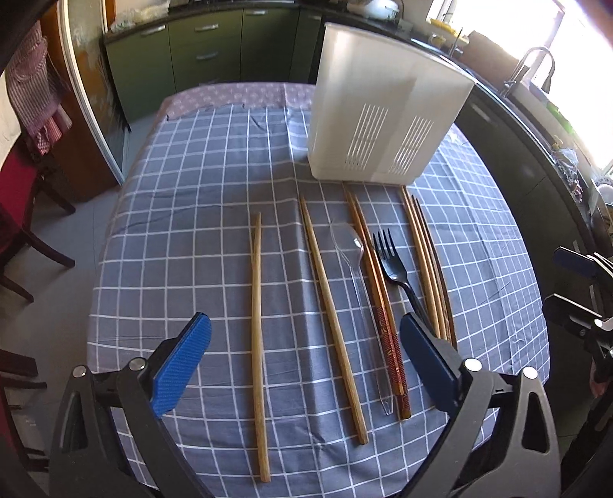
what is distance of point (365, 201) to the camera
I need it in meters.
Approximately 0.269 meters.
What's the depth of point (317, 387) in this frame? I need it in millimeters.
Looks like 175 millimeters.
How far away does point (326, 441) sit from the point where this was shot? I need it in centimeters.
That's 15.3 centimeters.
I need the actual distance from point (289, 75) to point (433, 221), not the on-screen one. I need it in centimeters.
Estimated: 184.3 centimeters.
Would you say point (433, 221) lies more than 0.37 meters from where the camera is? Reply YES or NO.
NO
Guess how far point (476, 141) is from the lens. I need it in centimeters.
Approximately 64.1 centimeters.
